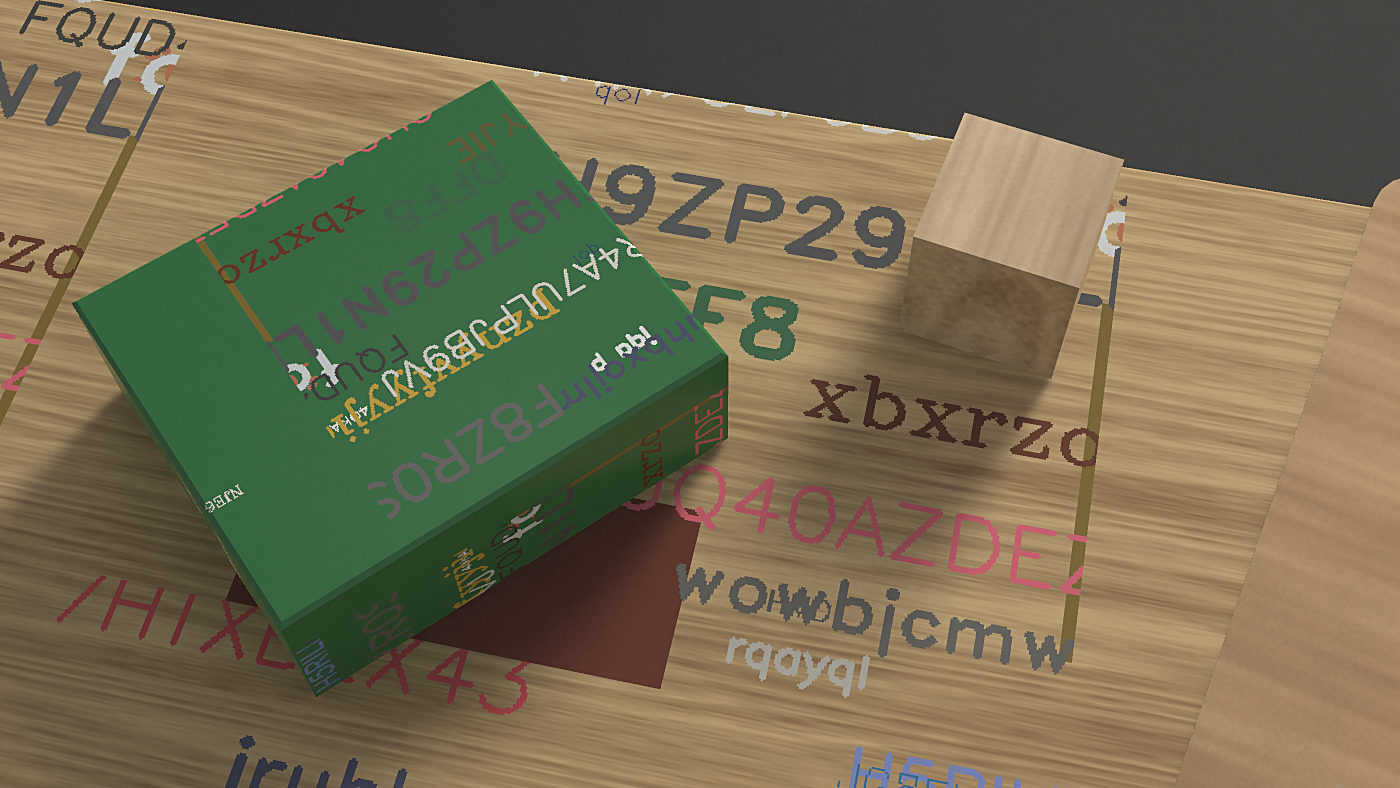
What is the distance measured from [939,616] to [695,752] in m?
0.046

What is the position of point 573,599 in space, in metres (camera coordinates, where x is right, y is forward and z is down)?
(-0.021, 0.292, 0.034)

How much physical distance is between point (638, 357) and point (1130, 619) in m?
0.091

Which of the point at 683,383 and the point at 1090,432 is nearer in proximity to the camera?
the point at 683,383

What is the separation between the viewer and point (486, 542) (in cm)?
28.0

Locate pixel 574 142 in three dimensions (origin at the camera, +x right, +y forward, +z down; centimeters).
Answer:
(-2.4, 34.2, -4.9)

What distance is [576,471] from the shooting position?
28.1cm

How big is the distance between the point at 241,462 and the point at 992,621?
0.123 meters

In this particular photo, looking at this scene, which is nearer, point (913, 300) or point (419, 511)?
point (419, 511)

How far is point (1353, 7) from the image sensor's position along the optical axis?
1.514 meters

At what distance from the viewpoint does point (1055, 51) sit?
1.492 meters

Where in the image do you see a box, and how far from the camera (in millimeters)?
[409, 378], 281 millimeters

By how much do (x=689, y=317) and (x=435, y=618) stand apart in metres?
0.064

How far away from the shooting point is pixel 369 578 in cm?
26.5

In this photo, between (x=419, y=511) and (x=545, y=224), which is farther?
(x=545, y=224)

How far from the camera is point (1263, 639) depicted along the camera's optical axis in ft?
0.943

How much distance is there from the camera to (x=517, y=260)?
29.3cm

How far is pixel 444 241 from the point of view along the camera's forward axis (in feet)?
0.968
